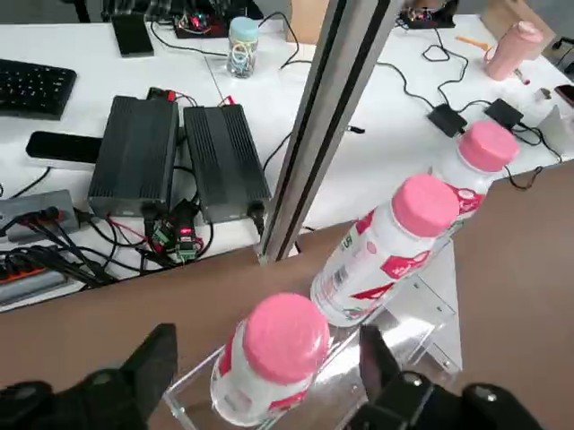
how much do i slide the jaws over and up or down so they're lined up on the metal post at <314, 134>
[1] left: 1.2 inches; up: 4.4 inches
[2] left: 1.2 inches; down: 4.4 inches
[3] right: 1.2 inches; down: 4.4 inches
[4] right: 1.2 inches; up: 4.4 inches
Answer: [4] right: 1.2 inches; up: 4.4 inches
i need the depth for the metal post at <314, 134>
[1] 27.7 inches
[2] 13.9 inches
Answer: [2] 13.9 inches
